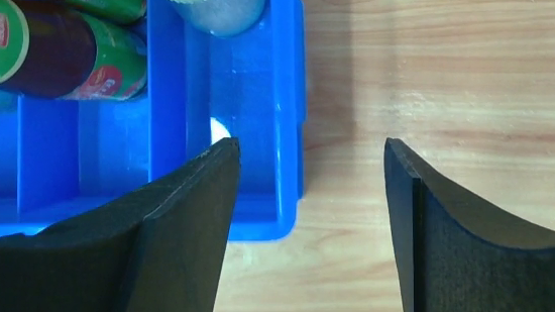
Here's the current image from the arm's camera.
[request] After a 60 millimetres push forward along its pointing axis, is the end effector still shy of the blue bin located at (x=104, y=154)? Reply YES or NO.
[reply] YES
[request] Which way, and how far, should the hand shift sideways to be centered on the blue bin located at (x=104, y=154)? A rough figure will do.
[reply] left: 16 centimetres
